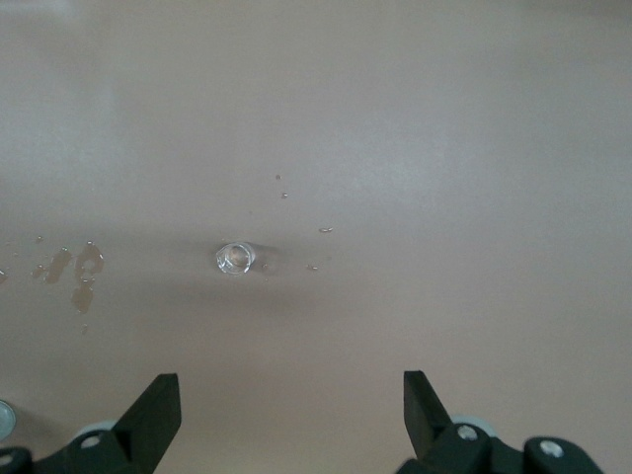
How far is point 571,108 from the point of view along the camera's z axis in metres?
0.61

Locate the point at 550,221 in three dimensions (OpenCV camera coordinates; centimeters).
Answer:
(38.7, -2.8, 63.2)

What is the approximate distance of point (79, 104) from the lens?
616 millimetres

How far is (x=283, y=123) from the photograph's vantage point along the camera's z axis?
619mm

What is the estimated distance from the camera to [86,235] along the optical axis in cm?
63.8

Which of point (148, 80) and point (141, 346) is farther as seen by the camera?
point (141, 346)

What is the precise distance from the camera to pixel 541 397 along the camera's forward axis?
0.66 meters

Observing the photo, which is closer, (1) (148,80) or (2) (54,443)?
(1) (148,80)

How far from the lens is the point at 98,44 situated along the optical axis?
1.990 ft

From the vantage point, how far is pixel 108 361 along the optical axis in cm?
66.1

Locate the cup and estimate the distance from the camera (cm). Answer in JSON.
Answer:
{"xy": [236, 259], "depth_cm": 64.1}

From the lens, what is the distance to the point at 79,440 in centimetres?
10.3

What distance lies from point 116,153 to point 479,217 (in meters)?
0.61

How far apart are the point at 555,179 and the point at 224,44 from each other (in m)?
0.58

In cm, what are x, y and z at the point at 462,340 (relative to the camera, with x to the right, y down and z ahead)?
(24.8, 17.4, 65.3)

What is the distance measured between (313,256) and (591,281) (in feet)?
1.55

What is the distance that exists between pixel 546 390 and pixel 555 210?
31.3 centimetres

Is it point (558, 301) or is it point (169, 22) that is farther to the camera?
point (558, 301)
